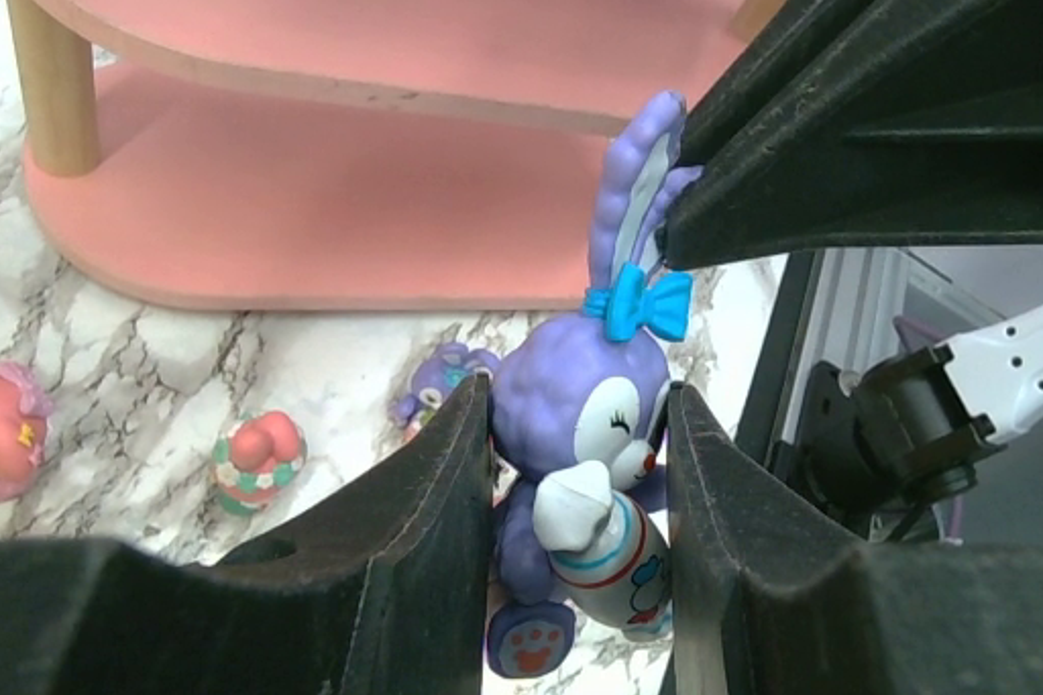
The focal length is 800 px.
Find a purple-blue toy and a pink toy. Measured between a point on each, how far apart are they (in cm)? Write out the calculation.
Purple-blue toy: pixel (581, 392), depth: about 12.2 cm
Pink toy: pixel (7, 406), depth: about 33.2 cm
Offset across the image: about 25.4 cm
Depth offset = 33.2 - 12.2 = 21.0 cm
Straight-line distance = sqrt(offset across the image^2 + depth offset^2) = sqrt(25.4^2 + 21.0^2) = 33.0 cm
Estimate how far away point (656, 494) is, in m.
0.138
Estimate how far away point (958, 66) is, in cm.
13.0
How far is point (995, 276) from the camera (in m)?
0.788
